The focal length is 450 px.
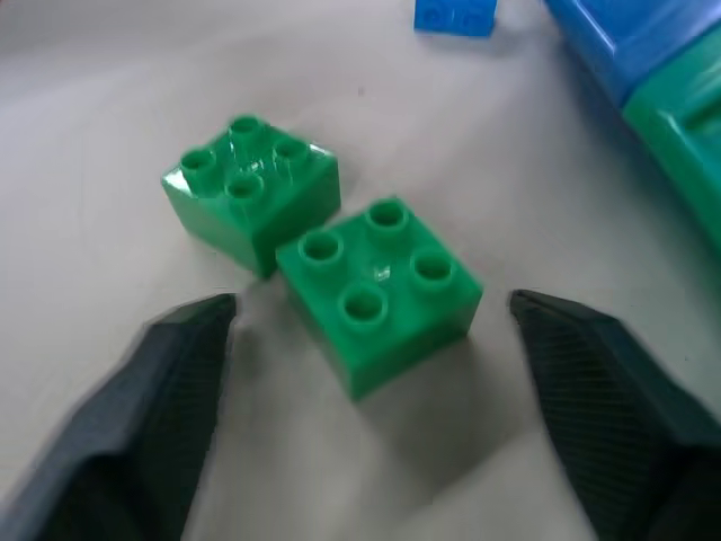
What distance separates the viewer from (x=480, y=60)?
0.577 feet

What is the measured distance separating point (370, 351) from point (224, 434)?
0.128 feet

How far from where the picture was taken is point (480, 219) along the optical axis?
127 mm

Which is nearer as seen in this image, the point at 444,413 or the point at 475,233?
the point at 444,413

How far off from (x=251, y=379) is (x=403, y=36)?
0.16m

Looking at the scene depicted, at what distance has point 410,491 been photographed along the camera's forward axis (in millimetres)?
87

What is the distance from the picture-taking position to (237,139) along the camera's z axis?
11.4cm

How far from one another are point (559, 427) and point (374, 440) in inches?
1.44

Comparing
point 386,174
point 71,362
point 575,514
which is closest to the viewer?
point 575,514

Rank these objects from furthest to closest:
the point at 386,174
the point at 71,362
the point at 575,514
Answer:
the point at 386,174 → the point at 71,362 → the point at 575,514

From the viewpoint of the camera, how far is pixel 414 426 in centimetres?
9.5

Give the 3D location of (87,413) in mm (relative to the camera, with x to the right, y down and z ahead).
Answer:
(-36, 20, 60)

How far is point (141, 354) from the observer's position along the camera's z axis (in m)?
0.07

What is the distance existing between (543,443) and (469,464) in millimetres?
16

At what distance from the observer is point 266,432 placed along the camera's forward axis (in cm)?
9.6

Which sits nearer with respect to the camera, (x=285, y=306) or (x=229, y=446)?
(x=229, y=446)

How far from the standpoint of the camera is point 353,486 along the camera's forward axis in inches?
3.50

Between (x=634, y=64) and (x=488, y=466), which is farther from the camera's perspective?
(x=634, y=64)

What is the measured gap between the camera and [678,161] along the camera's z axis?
0.318 feet

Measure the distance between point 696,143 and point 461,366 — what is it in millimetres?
70

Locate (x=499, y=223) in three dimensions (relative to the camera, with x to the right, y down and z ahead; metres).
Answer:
(0.041, -0.013, 0.125)

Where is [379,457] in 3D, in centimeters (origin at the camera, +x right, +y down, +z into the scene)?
(0.5, 3.9, 9.2)
